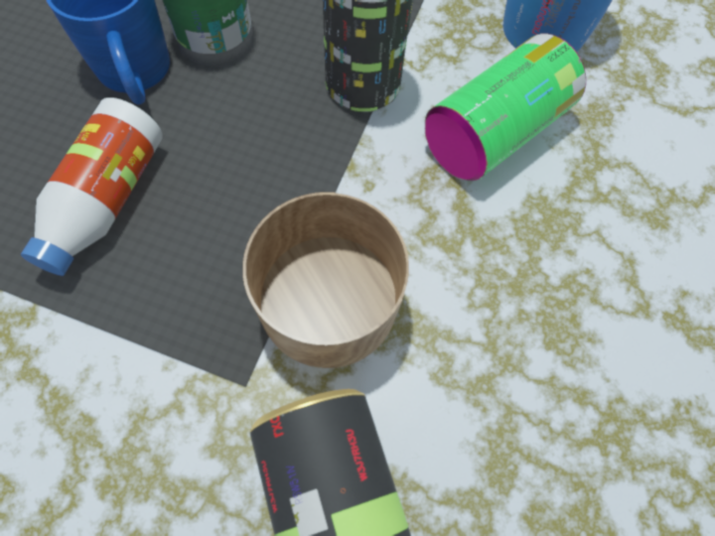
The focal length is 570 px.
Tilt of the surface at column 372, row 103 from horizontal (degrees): 90
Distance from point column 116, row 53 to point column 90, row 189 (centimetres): 10.3
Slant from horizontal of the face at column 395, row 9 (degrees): 90
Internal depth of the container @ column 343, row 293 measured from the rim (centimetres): 6.0
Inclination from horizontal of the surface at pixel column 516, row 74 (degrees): 4
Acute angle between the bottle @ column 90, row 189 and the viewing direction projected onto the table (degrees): 15
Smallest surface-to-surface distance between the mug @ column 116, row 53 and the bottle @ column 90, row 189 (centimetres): 1.0
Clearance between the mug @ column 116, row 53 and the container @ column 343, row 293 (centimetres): 15.9
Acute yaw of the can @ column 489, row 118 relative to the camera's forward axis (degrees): 46
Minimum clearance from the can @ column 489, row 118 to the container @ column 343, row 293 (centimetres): 9.3
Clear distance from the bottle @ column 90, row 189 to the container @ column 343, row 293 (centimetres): 11.7
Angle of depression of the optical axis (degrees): 67
